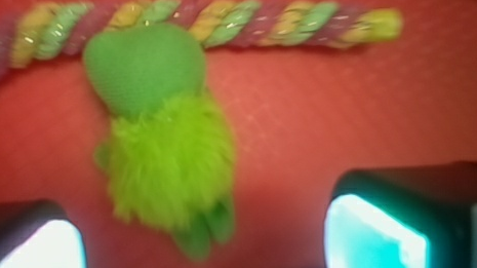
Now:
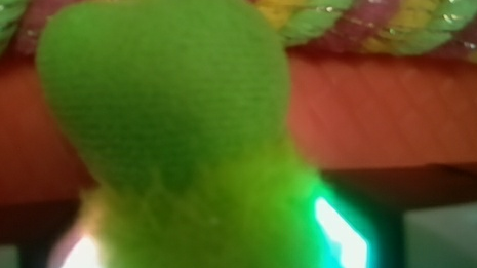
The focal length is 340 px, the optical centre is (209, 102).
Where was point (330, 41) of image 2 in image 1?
[238, 42]
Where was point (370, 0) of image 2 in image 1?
[259, 18]
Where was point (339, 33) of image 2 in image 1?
[242, 37]
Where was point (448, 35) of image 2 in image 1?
[310, 34]
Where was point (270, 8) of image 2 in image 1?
[200, 27]
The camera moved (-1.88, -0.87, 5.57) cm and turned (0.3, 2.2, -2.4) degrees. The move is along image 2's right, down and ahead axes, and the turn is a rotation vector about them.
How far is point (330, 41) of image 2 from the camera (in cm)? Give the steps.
Match in image 1: (238, 42)
Lens distortion: small
With the camera's turn undone = (238, 42) rotated by (-0.3, -2.2, 2.4) degrees = (227, 45)
Shift in x = 227 − 330 = -103 px
Pixels from centre = 227 − 209 = 18 px
Depth = (focal length × move right − pixels from centre × move ahead) / shift = (340 × (-1.88) − 18 × 5.57) / (-103) = (-639.2 − 100.26) / (-103) = -739.46 / (-103) = 7.2 cm
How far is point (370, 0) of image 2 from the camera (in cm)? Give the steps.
Match in image 1: (259, 18)
Lens distortion: small
With the camera's turn undone = (259, 18) rotated by (-0.3, -2.2, 2.4) degrees = (249, 22)
Shift in x = 249 − 370 = -121 px
Pixels from centre = 249 − 209 = 40 px
Depth = (focal length × move right − pixels from centre × move ahead) / shift = (340 × (-1.88) − 40 × 5.57) / (-121) = (-639.2 − 222.8) / (-121) = -862 / (-121) = 7.1 cm
